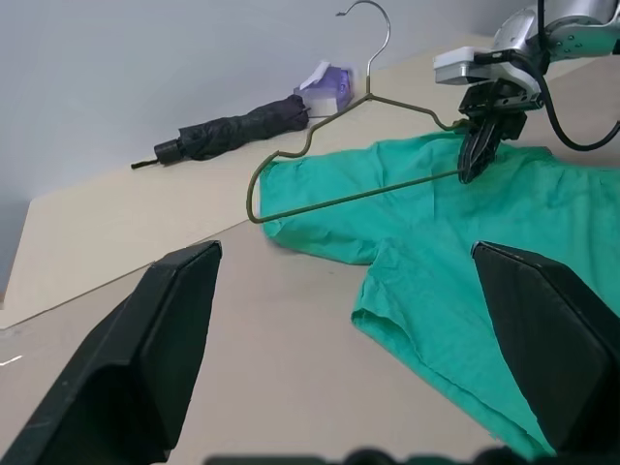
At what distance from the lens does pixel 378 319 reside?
0.343 meters

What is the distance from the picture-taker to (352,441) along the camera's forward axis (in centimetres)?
27.1

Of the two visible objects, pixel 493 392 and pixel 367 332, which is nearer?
pixel 493 392

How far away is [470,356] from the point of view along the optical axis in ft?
0.962

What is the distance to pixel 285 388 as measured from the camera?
31.4 centimetres

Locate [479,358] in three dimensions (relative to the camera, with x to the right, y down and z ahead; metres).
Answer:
(0.131, 0.095, 0.289)

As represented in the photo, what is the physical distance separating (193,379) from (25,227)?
0.730 metres

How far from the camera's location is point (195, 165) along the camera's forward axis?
0.707 m

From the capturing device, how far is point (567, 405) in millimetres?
68

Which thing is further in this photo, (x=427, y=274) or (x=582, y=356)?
(x=427, y=274)

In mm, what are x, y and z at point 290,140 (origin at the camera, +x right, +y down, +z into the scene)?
(-33, -176, 713)

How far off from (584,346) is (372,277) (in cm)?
29.8

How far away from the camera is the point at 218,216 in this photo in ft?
1.805

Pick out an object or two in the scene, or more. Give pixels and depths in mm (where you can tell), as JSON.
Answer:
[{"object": "shorts", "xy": [464, 241], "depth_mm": 394}, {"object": "hanger", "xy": [359, 144]}]

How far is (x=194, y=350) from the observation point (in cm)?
8.3

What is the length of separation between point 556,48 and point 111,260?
585 mm

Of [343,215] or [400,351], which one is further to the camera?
[343,215]

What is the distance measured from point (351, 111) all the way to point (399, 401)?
1.990 feet
